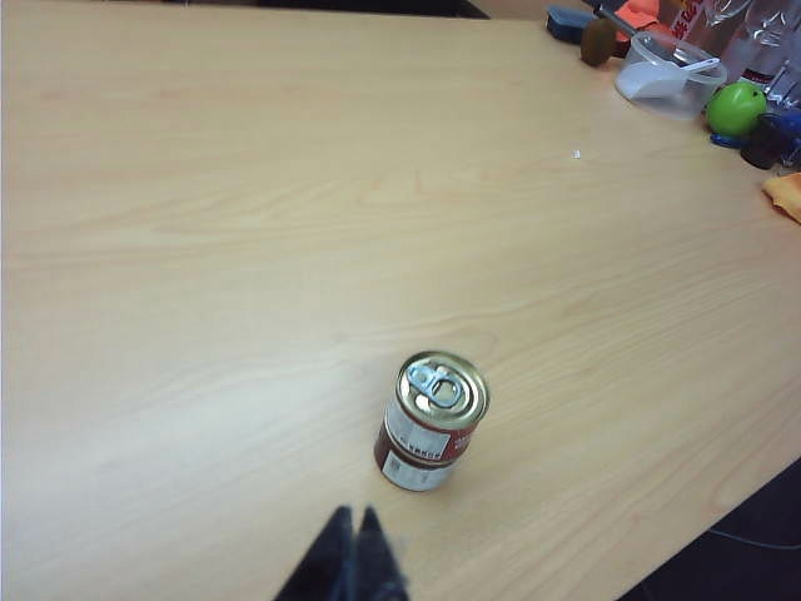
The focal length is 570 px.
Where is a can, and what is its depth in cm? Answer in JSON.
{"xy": [434, 412], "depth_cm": 31.9}
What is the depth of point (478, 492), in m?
0.367
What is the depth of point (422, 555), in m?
0.330
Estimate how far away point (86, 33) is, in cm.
66.2
